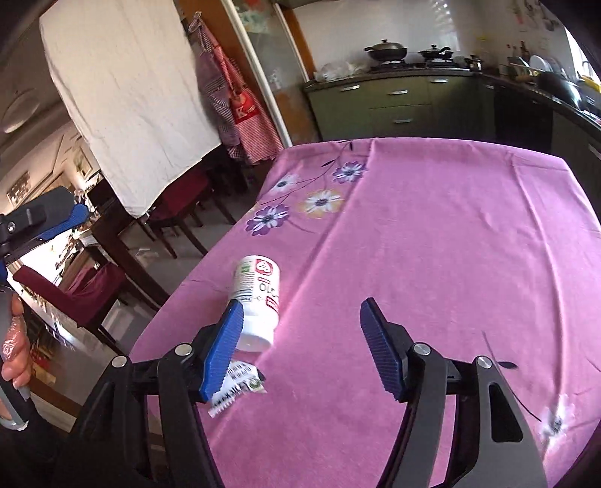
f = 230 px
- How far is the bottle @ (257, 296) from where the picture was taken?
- 18.7cm
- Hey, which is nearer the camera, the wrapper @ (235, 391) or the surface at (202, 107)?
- the wrapper @ (235, 391)
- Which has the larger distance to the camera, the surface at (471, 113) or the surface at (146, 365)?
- the surface at (471, 113)
